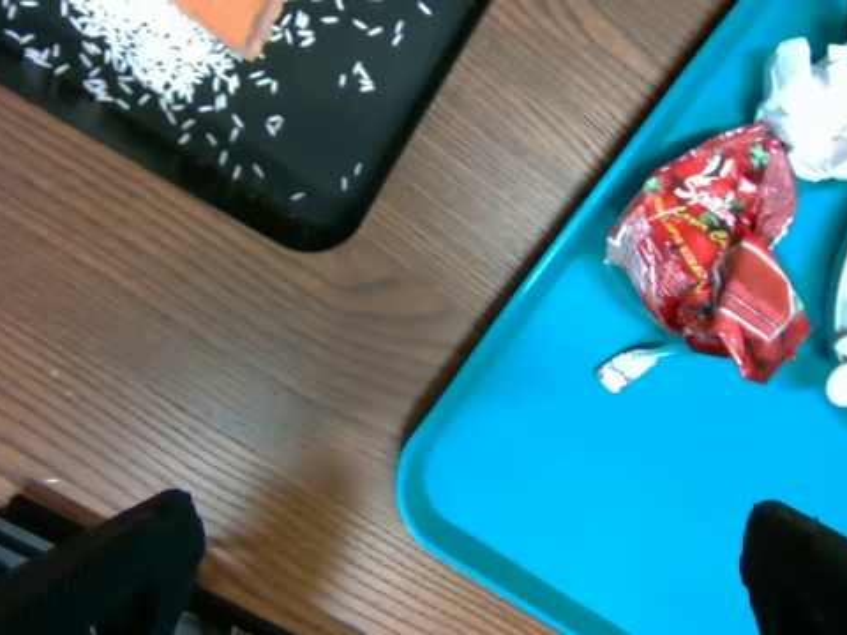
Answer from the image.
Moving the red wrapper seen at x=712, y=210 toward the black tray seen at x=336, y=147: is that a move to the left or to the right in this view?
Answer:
Left.
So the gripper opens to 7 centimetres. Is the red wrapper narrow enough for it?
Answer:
No.
